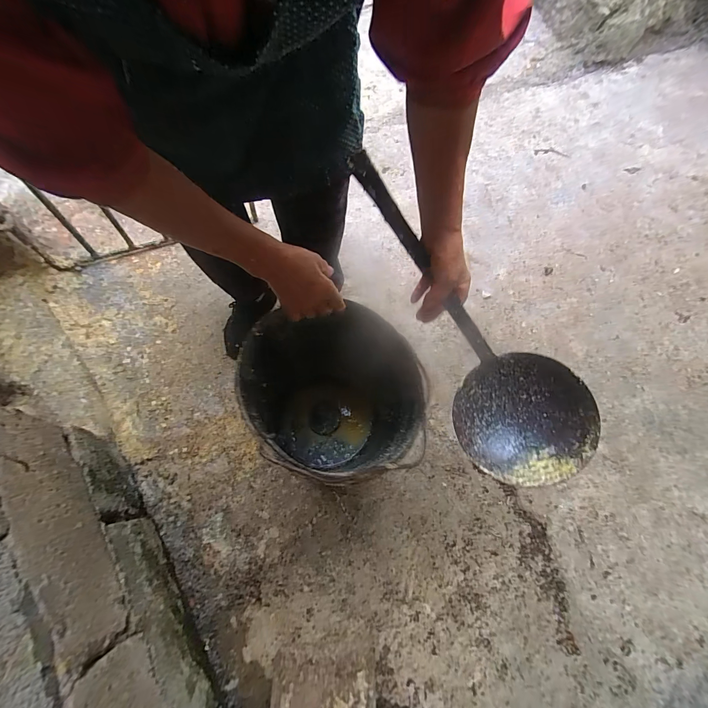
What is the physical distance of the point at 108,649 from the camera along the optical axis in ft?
1.466

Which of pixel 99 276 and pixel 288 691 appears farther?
pixel 99 276

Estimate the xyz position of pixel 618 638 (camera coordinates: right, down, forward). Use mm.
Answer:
(545, 587, 688)

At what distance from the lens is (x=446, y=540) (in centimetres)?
76.8

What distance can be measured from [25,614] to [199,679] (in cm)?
35.5

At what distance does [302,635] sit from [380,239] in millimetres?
1012

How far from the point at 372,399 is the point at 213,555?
0.483 meters

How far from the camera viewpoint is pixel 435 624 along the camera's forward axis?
2.297 feet

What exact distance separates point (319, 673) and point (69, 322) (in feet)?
3.175

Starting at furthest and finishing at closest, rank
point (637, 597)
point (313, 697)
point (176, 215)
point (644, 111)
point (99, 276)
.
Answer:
1. point (644, 111)
2. point (99, 276)
3. point (637, 597)
4. point (313, 697)
5. point (176, 215)

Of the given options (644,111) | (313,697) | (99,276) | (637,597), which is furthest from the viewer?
(644,111)

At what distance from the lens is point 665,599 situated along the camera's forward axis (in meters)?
0.721

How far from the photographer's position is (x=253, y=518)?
29.54 inches

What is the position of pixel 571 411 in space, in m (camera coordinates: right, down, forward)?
(0.320, 0.085, 0.492)

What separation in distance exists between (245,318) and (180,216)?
534mm

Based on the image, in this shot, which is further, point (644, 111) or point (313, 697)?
point (644, 111)

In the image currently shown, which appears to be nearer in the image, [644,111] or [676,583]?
[676,583]

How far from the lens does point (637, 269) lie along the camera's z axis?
3.251 ft

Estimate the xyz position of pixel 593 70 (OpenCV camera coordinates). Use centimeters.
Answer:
(78.8, -93.4, 110.0)

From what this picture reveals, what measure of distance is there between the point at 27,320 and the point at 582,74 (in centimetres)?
177.2

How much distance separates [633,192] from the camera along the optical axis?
3.421ft

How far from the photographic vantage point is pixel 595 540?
77.0 cm

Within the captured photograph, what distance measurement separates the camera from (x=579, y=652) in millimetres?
689
